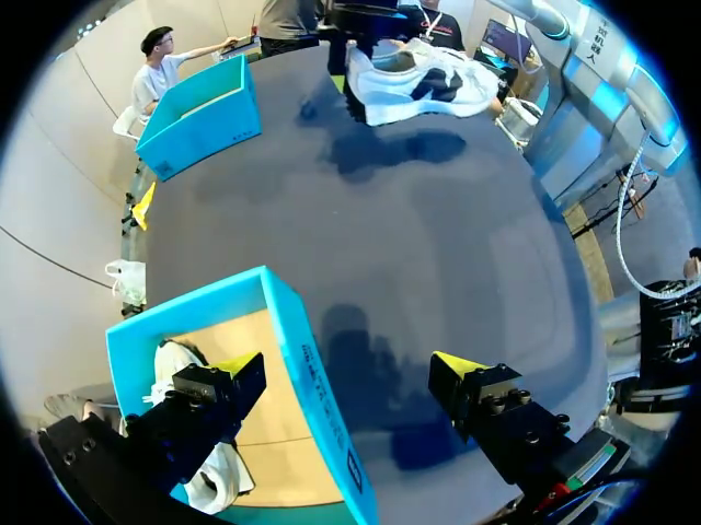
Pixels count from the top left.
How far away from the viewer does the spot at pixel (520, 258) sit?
Around 14.1 inches.
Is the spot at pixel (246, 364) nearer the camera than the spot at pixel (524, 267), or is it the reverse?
The spot at pixel (246, 364).
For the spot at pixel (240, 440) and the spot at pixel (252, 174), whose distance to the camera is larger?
The spot at pixel (252, 174).
